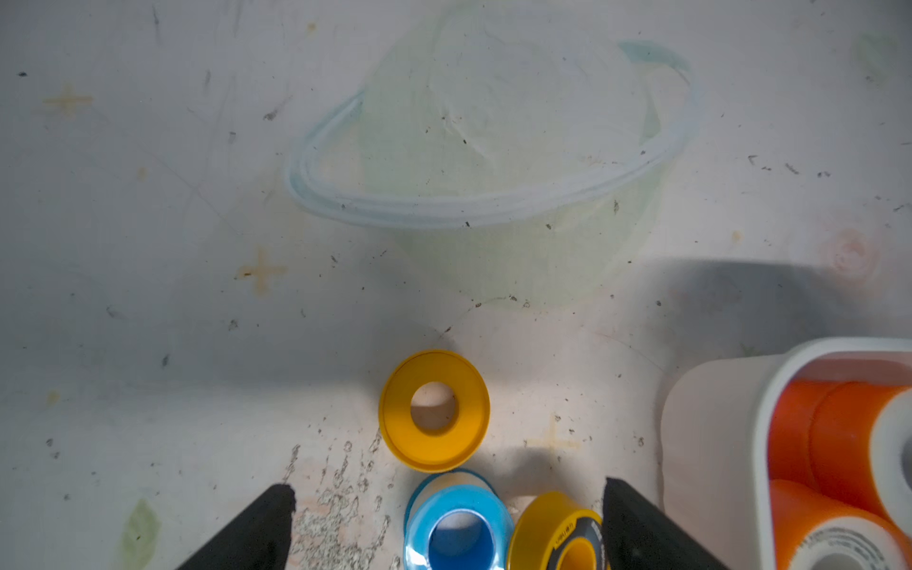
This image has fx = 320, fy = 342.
Query: Moving leftward in the image from the orange tape roll seen at x=809, y=535, is the gripper heading toward or away from the yellow sealing tape roll seen at x=429, y=450?
Result: toward
Query: Would it be wrong to deny that the orange tape roll seen at x=809, y=535 is to the right of the yellow sealing tape roll seen at x=429, y=450, from the camera's perspective?
Result: yes
Query: If the gripper pushed the plain orange roll seen at x=802, y=396 sideways away from itself, which way would the plain orange roll seen at x=802, y=396 slide, left or right, from the camera's view?
Result: right
